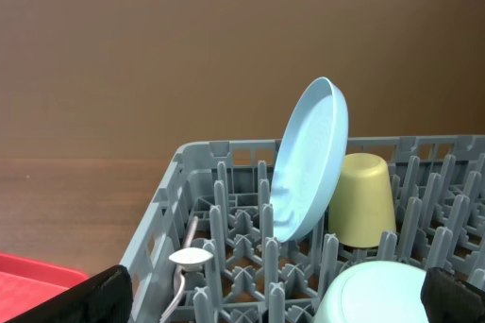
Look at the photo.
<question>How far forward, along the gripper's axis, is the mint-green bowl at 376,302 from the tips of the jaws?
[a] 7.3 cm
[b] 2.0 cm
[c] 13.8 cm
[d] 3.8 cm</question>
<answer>[a] 7.3 cm</answer>
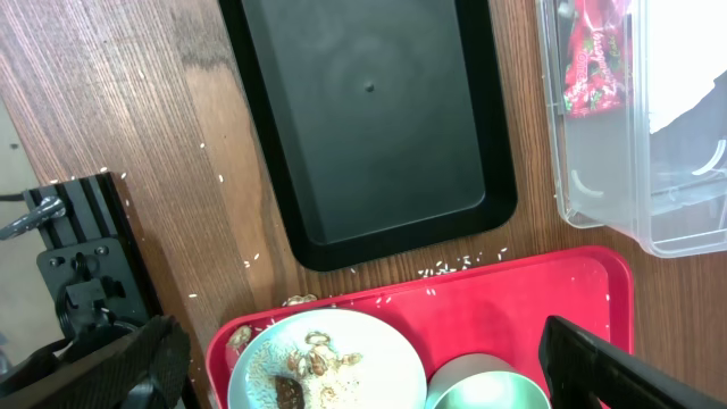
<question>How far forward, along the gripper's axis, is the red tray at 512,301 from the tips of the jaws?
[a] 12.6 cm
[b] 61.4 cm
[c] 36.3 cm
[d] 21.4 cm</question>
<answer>[d] 21.4 cm</answer>
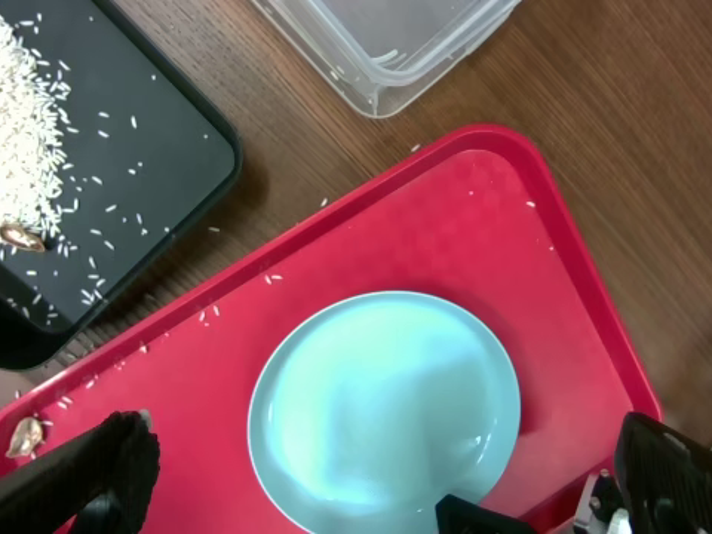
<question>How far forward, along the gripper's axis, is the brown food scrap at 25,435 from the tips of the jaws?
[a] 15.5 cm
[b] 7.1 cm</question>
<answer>[a] 15.5 cm</answer>
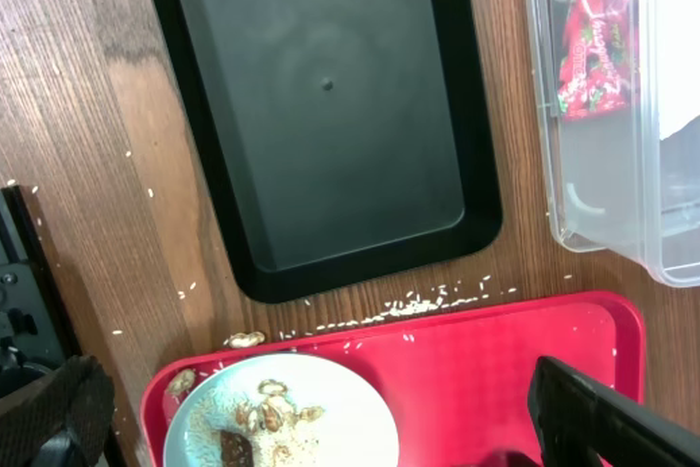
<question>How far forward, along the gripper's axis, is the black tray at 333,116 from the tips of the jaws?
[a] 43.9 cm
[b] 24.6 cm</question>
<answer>[b] 24.6 cm</answer>
